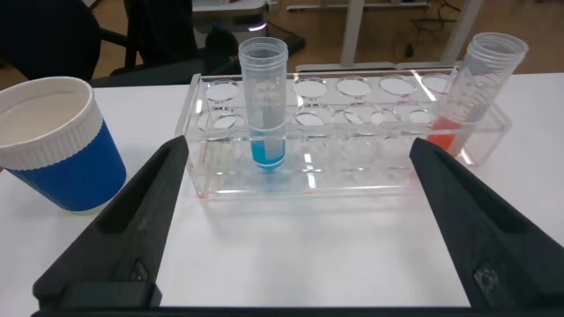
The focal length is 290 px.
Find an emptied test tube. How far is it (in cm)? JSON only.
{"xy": [263, 51], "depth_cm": 18.2}
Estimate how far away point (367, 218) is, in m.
0.229
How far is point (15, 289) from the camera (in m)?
0.198
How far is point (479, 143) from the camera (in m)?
0.282
